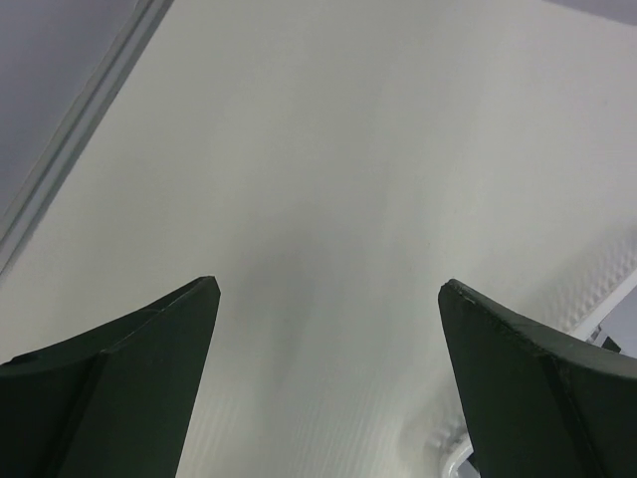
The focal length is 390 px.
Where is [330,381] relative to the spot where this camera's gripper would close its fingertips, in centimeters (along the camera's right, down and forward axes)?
(0.4, 8.3, 13.1)

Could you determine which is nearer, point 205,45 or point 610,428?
point 610,428

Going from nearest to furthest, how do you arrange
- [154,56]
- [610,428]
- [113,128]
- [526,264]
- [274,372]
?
[610,428] → [274,372] → [526,264] → [113,128] → [154,56]

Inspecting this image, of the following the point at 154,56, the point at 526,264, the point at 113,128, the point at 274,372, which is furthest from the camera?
the point at 154,56

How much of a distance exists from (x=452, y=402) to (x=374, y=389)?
0.057 m

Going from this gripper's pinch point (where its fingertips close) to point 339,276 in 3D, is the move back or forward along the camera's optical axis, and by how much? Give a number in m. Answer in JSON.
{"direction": "forward", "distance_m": 0.155}

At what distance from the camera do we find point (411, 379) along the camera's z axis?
282mm

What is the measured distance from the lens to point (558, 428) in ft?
0.235

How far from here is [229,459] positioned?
26.2 cm

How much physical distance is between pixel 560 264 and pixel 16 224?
1.478 ft

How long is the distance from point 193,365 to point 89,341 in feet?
0.150

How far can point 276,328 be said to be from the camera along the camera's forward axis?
0.290m

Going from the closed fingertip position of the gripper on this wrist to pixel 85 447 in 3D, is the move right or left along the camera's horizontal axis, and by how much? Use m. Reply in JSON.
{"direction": "left", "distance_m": 0.046}

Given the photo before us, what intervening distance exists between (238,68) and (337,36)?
0.103 meters

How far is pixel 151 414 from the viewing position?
0.317 feet

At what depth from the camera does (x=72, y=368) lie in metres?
0.067

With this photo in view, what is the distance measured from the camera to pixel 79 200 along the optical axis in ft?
1.034

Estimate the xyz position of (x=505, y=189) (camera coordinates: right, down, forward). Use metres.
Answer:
(0.156, -0.043, 0.333)

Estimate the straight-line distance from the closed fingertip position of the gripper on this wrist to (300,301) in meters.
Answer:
0.151

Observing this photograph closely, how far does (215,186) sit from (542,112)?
12.07 inches

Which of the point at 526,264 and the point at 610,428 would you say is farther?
the point at 526,264

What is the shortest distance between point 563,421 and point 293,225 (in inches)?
10.19

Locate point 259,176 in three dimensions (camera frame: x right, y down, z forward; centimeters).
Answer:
(-5.4, -5.3, 32.8)

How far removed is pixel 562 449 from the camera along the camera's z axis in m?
0.070

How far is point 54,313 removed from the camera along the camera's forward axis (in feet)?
0.942

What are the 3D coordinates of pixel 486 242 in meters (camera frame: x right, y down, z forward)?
(0.133, 0.002, 0.317)

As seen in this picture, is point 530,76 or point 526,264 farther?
point 530,76
